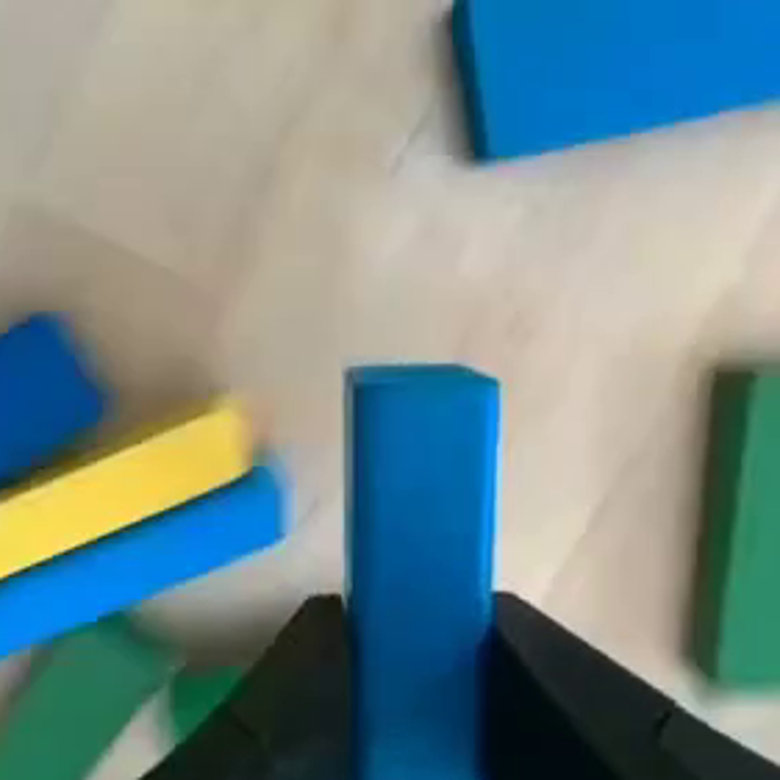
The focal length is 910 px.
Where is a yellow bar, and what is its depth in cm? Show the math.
Position in the image: (70, 509)
Opposite edges: (55, 476), (83, 543)
Size in the image = √((83 - 55)² + (543 - 476)²) = 73 px
Actual size ≈ 1.4 cm
Distance from the camera = focal length × actual size / size in the image = 910 × 1.4 / 73 = 17.5 cm
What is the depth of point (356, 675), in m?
0.091
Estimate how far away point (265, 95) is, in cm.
17.5
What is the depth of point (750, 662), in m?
0.199
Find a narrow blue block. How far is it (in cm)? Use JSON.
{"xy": [6, 403], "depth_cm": 17.6}
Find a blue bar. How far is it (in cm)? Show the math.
Position in the image: (223, 526)
Opposite edges: (96, 542), (123, 605)
Size in the image = √((123 - 96)² + (605 - 542)²) = 69 px
Actual size ≈ 1.4 cm
Distance from the camera = focal length × actual size / size in the image = 910 × 1.4 / 69 = 18.5 cm
